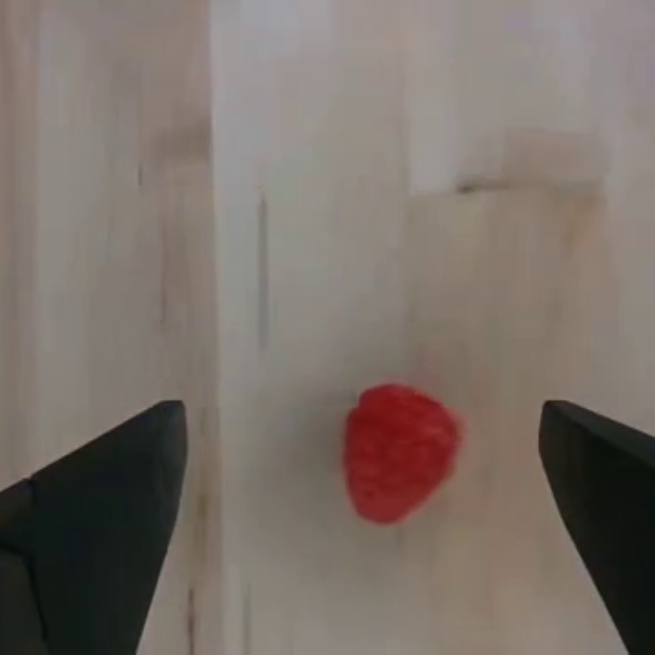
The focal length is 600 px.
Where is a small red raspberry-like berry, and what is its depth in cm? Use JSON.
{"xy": [403, 439], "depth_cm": 11.4}
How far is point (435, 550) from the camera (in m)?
0.126
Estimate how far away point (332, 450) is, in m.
0.130
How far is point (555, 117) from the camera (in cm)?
13.5
